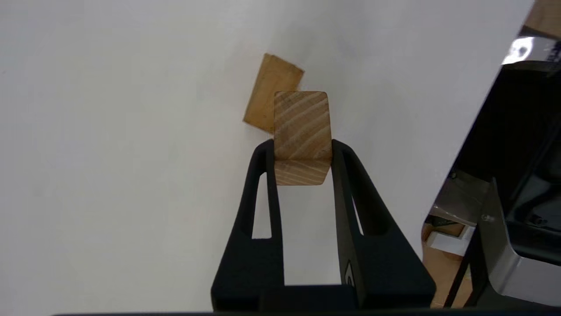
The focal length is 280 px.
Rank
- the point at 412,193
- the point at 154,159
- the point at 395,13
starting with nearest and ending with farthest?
the point at 395,13 < the point at 154,159 < the point at 412,193

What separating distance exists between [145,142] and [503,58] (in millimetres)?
364

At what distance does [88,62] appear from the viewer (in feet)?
0.843

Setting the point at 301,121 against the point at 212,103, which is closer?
the point at 301,121

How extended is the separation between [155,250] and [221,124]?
0.548 ft

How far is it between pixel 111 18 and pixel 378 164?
0.290m

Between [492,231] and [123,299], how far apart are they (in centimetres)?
45.1

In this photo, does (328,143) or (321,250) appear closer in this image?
(328,143)

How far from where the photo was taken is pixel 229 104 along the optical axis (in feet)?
0.903

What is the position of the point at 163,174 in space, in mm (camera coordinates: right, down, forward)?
(-126, 13, 294)

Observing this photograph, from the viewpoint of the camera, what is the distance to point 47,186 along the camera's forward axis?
291 millimetres

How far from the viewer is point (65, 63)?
256 mm

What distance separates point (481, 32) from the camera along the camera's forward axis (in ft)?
0.875

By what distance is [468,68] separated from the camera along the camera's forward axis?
0.906 feet

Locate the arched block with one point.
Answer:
(270,92)

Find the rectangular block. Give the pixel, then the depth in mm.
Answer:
(301, 132), 122 mm

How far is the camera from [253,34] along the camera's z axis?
10.11 inches

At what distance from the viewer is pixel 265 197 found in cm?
30.6

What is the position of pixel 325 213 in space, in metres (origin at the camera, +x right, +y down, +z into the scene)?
(0.045, 0.058, 0.317)
